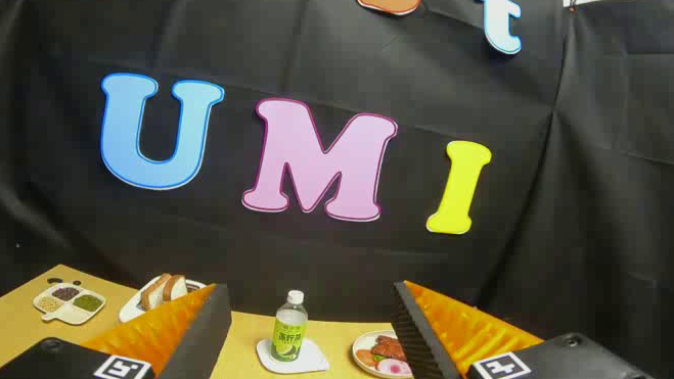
Operator: Going by depth from the camera, is the surface at (420, 121) the nearer one relative to the white coaster at pixel (313, 362)?
Robot: No
Operator: Which lies at the greater depth: the surface at (76, 4) or the surface at (482, 268)?
Robot: surface at (482, 268)
Operator: What depth would a depth sensor at the camera report for the surface at (114, 297) in centimeters? Number only.
Robot: 69.8
